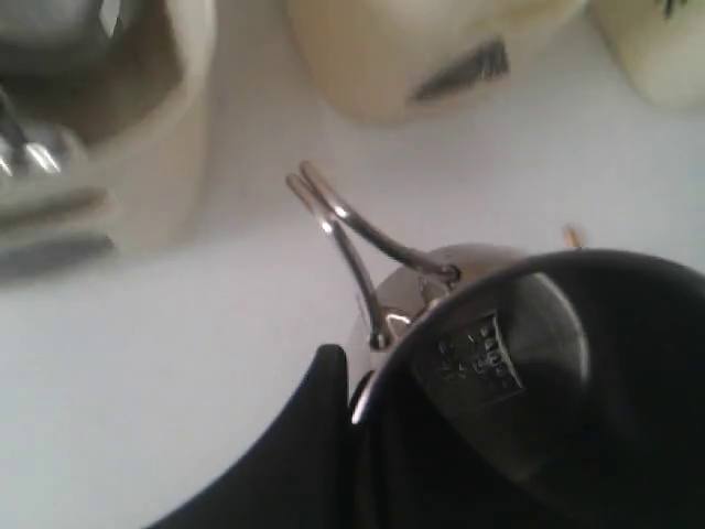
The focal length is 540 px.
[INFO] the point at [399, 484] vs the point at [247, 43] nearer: The point at [399, 484].
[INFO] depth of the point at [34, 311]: 300 mm.
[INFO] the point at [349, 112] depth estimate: 388 mm.
